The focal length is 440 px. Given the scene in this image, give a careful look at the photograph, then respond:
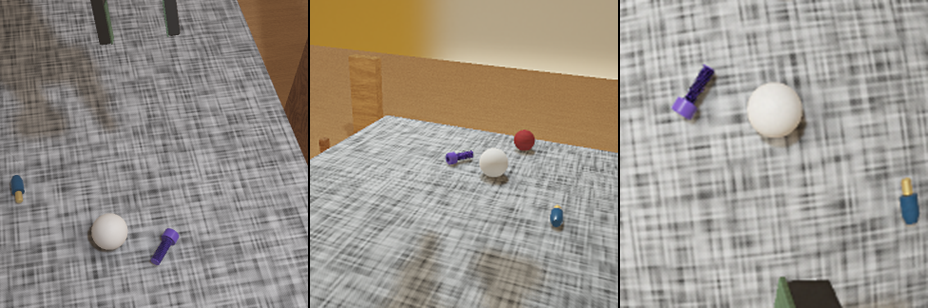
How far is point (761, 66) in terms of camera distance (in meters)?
0.351

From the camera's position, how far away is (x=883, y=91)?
1.167 ft

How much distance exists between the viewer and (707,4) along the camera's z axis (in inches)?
13.76

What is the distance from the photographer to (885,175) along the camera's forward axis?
35.6 cm

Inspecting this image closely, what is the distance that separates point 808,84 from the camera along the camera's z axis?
353 millimetres

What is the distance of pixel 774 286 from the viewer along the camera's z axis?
0.352 meters

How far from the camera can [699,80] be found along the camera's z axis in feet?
1.100

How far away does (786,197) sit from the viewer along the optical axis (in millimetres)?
352
